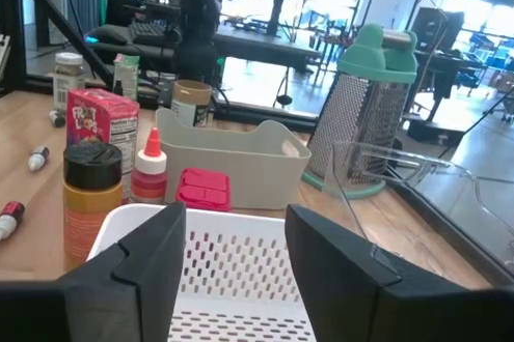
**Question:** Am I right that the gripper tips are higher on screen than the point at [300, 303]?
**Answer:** yes

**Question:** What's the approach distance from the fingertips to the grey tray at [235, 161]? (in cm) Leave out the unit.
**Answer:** 27.4

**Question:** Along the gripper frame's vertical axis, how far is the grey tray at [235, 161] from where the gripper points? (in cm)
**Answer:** 8.8 down

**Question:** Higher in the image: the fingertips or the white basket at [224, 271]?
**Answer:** the fingertips

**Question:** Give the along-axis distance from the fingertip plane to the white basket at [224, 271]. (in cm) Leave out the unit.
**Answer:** 13.0

